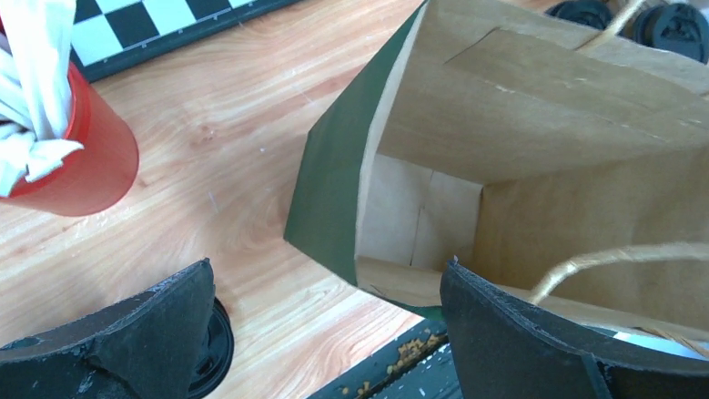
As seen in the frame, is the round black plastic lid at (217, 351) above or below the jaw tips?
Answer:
below
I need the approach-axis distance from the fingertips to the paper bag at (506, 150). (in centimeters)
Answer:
17.1
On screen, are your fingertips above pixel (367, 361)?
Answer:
yes
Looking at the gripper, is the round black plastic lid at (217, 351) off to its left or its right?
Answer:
left
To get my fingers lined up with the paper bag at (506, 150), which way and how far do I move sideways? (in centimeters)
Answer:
right 14.7
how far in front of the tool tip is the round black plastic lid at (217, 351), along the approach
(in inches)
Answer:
1.6
